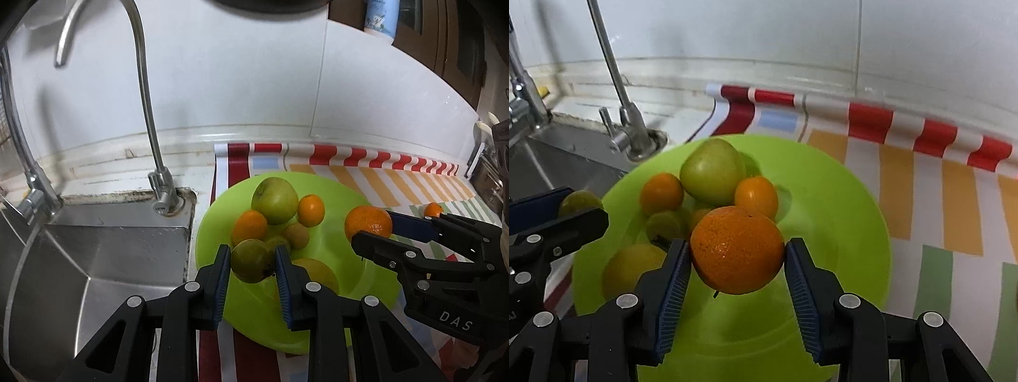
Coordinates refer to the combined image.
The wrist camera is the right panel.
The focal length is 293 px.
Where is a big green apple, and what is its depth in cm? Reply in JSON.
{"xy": [713, 167], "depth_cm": 20.4}
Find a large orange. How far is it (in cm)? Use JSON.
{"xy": [738, 256], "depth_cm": 10.8}
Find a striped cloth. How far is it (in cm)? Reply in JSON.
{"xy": [969, 200], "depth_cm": 19.7}
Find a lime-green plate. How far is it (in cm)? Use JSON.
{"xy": [828, 182], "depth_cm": 21.7}
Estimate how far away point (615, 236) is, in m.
0.204
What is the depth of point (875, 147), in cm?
26.3
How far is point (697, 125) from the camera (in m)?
0.330
